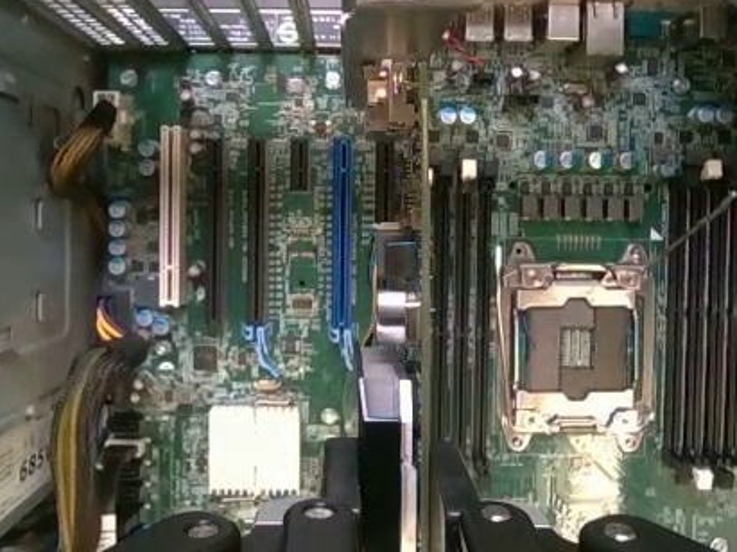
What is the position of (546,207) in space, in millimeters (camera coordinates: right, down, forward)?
(85, -33, 343)

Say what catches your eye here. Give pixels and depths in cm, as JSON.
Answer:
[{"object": "gpu", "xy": [381, 418], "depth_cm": 14.9}]

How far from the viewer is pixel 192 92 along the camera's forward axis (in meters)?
0.337

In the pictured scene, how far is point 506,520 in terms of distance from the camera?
11.7cm

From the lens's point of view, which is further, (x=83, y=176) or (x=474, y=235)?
(x=474, y=235)

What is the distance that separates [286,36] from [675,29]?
0.188 metres

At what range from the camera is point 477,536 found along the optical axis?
11.1 cm

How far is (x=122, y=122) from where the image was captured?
1.068 ft

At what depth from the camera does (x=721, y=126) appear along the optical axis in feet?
1.139

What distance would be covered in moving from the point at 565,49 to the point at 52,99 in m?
0.233

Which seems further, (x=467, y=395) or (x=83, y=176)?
(x=467, y=395)

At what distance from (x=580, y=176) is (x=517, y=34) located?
0.075 metres

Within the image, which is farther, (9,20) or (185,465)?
(185,465)

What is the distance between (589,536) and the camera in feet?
0.372

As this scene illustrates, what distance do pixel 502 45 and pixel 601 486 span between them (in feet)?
0.726

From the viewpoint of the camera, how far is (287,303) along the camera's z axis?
0.347 m

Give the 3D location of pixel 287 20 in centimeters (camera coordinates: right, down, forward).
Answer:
(-3.3, -10.6, 28.7)

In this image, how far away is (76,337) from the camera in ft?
1.067
